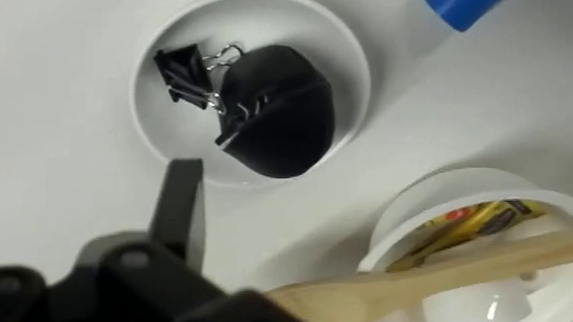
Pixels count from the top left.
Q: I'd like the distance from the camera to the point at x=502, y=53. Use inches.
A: Approximately 15.3 in.
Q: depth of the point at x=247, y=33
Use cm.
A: Roughly 35.7 cm from the viewpoint.
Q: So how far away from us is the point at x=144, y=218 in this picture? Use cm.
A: Somewhere near 44.0 cm.
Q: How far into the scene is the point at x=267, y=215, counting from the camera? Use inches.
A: Looks like 17.7 in.
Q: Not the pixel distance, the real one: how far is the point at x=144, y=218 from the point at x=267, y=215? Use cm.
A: It's about 7.4 cm.
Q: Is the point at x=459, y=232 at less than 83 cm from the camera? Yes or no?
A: yes
